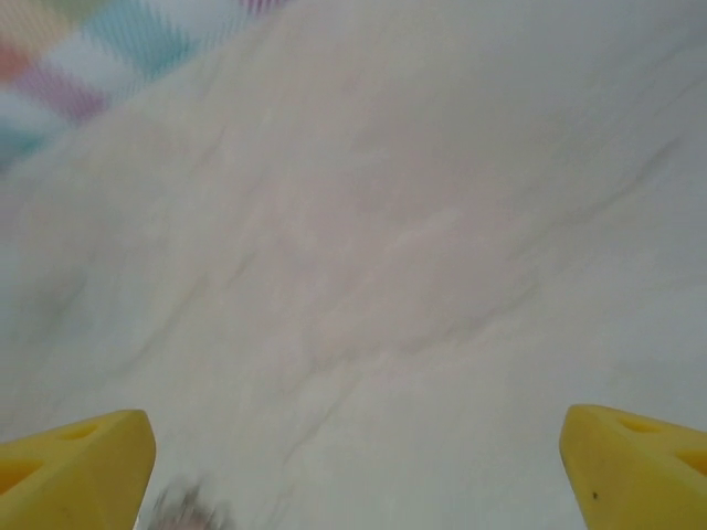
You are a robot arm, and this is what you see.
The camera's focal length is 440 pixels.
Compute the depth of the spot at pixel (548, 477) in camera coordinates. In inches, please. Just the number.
8.3
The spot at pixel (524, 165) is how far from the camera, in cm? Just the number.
25.3
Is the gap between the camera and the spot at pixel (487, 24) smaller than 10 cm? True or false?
False.
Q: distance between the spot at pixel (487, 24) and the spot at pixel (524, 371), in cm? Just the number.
22.5
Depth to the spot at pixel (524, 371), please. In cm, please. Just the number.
22.8
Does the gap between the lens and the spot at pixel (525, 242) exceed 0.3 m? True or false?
False.
